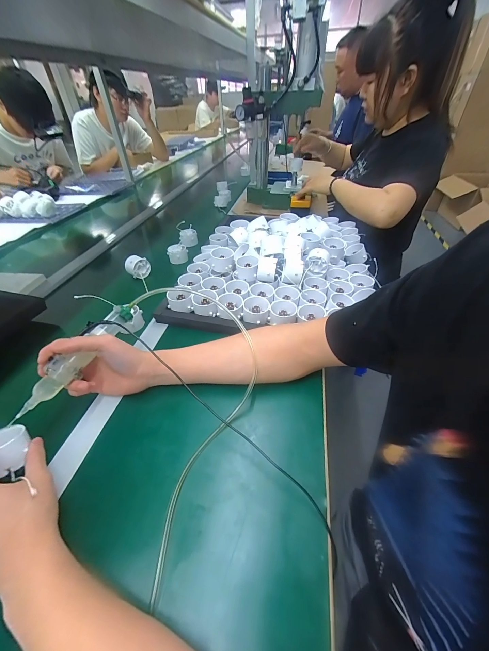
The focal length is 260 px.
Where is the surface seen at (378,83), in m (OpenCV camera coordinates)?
(0.336, -0.610, 0.657)

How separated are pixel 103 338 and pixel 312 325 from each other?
293 millimetres

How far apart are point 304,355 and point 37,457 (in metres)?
0.35

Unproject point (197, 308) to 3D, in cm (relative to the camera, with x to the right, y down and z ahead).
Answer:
(-9.0, -3.3, 49.9)

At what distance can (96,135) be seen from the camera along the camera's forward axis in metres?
1.70

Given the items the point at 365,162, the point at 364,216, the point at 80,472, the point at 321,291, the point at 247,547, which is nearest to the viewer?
the point at 247,547

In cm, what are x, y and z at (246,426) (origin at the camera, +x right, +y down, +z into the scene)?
(0.2, 14.1, 36.5)

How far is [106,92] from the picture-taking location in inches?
48.56

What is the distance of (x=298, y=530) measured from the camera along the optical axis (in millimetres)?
276

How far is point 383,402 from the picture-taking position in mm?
576

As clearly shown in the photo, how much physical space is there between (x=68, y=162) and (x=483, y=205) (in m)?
2.72

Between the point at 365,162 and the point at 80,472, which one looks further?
the point at 365,162

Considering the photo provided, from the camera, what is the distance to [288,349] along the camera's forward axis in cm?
38.0

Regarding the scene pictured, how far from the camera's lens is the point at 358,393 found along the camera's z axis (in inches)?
23.30

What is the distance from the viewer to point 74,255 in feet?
4.73

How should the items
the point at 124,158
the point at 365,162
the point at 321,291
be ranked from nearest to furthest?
1. the point at 321,291
2. the point at 365,162
3. the point at 124,158

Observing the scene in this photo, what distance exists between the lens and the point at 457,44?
1.932ft

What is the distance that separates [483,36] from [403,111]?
1.09m

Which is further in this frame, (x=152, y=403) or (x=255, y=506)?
(x=152, y=403)

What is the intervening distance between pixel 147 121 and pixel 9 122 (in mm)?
829

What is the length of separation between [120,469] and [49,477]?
72mm

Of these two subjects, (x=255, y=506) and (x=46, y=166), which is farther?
(x=46, y=166)

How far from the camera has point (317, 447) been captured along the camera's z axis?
0.34m
